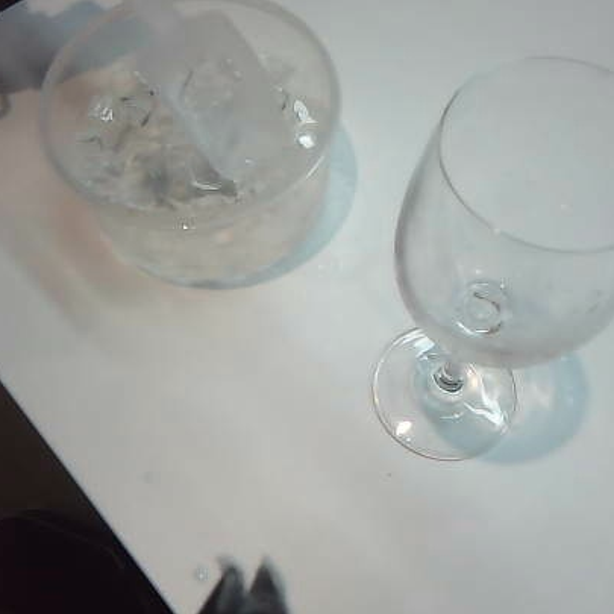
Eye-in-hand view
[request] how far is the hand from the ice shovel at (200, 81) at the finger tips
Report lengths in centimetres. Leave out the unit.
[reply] 34
